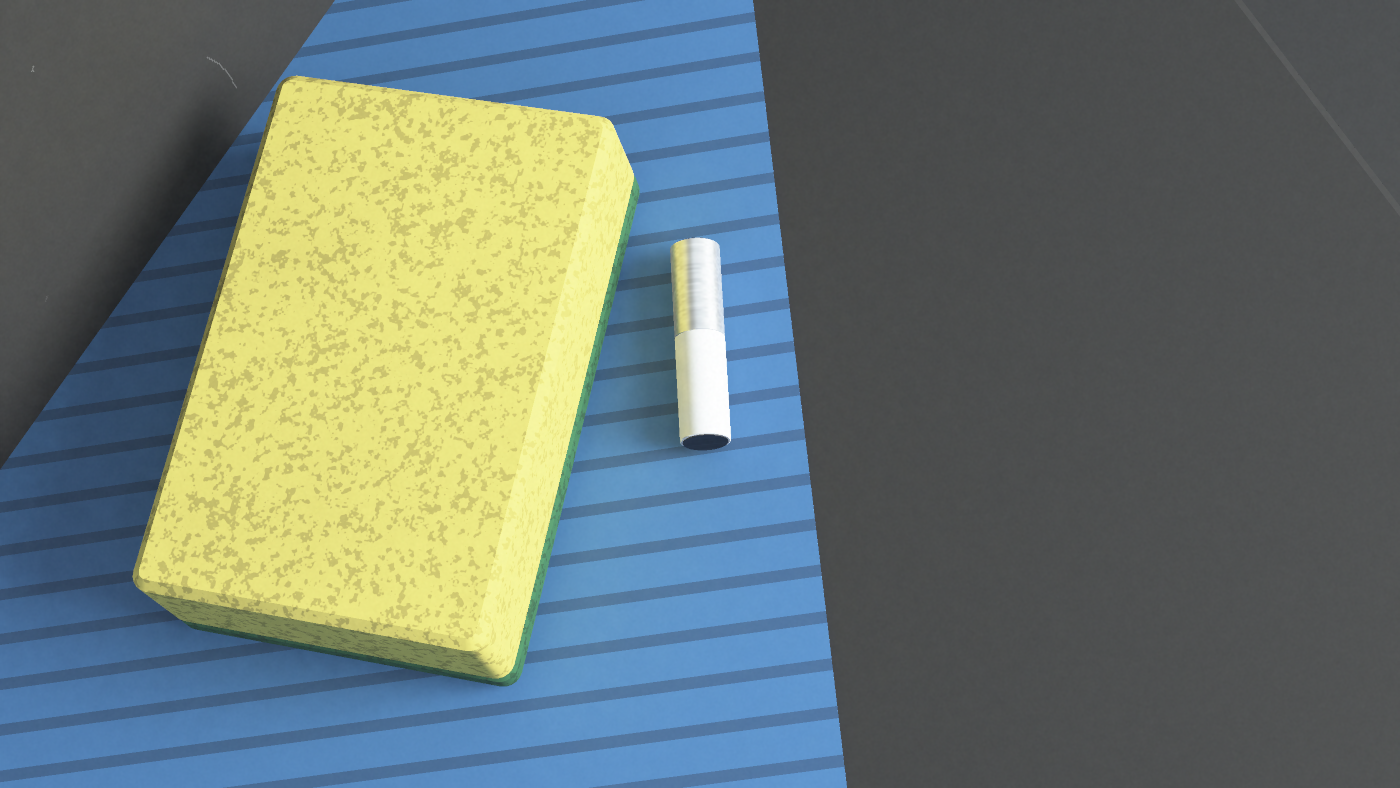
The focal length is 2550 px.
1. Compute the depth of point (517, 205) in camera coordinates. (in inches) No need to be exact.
Depth: 20 in.
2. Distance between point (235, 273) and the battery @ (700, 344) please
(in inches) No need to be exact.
Approximately 4 in.
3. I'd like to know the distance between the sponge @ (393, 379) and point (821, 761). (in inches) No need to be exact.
Somewhere around 4 in.
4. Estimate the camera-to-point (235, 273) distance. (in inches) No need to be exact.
Around 21 in.
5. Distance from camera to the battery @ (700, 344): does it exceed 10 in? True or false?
True
